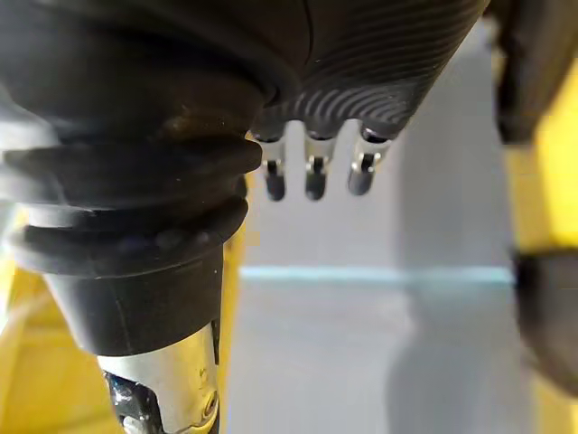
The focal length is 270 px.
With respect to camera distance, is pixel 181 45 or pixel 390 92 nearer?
pixel 181 45

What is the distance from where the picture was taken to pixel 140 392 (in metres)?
0.080

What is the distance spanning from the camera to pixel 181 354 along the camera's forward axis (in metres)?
0.076

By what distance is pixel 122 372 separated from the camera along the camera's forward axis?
7.5 cm

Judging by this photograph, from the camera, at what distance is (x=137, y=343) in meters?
0.070

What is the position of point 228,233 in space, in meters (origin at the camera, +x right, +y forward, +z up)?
(-0.014, 0.071, -0.002)

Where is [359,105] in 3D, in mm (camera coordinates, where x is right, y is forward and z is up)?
(25, 88, 39)

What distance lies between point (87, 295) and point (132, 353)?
0.81 inches

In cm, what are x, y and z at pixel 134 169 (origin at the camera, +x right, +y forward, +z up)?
(-2.7, 5.1, 1.1)

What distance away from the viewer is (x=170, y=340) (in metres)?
0.073

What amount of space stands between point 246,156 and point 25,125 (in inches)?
1.60

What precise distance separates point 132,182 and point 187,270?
2.5cm

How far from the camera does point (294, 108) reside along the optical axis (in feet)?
0.300

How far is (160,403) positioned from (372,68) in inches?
4.51

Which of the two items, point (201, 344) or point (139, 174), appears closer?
point (139, 174)

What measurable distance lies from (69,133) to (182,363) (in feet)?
0.209

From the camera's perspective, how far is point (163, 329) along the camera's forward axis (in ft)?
0.231

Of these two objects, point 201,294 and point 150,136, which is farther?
point 201,294

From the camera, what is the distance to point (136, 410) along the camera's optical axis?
3.28 inches

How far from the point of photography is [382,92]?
8.2 cm

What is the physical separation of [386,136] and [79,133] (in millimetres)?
106
